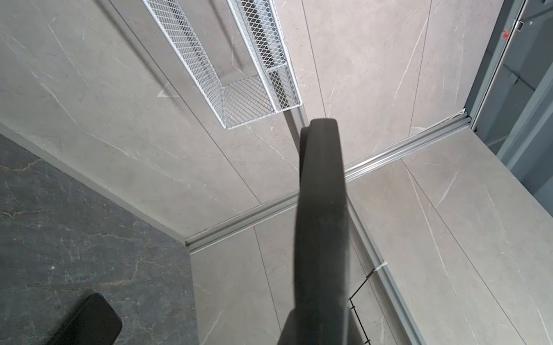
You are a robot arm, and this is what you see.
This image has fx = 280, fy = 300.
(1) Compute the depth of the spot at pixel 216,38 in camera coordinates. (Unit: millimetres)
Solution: 468 millimetres.
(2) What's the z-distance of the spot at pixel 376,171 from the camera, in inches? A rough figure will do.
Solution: 33 inches.
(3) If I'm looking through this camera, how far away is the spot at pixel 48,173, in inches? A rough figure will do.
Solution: 20 inches.
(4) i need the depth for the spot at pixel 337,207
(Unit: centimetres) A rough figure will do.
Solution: 6 centimetres.
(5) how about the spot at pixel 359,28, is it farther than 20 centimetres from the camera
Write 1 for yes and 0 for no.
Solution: 1
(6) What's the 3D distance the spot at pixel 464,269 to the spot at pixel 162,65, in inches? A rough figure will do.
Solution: 30 inches.
